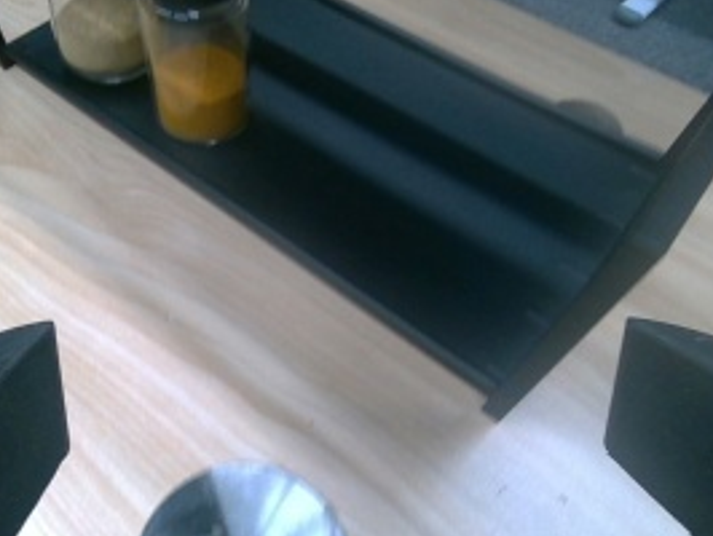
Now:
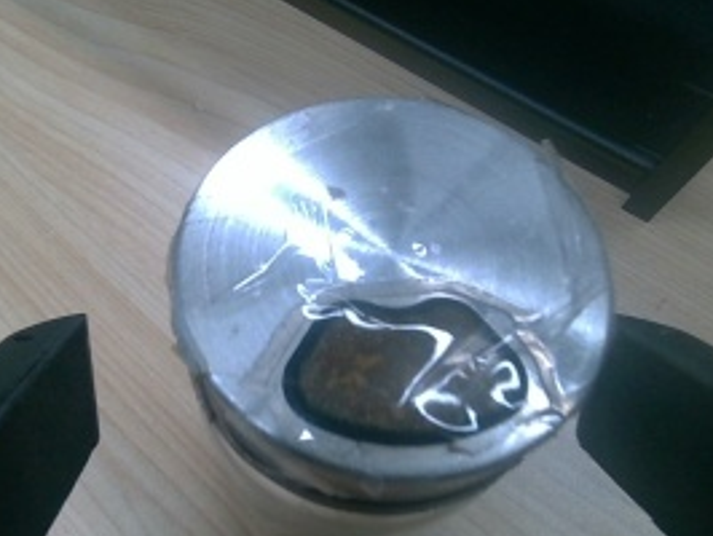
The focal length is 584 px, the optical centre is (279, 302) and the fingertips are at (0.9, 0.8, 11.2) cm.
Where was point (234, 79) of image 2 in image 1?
[198, 293]
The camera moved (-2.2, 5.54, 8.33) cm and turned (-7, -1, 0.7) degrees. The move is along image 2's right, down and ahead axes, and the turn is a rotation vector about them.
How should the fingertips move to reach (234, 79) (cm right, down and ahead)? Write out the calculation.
In image 1: (198, 293)
Lens distortion: small
With the camera's turn undone = (198, 293) rotated by (7, 1, -0.7) degrees = (207, 222)
Parallax in y = 222 - 79 = 143 px
Pixels from centre = 222 - 302 = -80 px
Depth = (focal length × move down - pixels from centre × move ahead) / parallax = (584 × 5.54 - (-80) × 8.33) / 143 = (3235.36 - (-666.4)) / 143 = 3901.76 / 143 = 27.3 cm
Right of the camera = (x - centre x) × depth / focal length = (234 - 279) × 27.3 / 584 = -2.1 cm
Down from the camera = (y - centre y) × depth / focal length = (79 - 302) × 27.3 / 584 = -10.4 cm
From the fingertips = (right, down, depth) - fingertips = (-2.1, -10.4, 27.3) - (0.9, 0.8, 11.2) = (-3.0, -11.2, 16.1) cm
If I closed now, would that point be between the fingertips? no
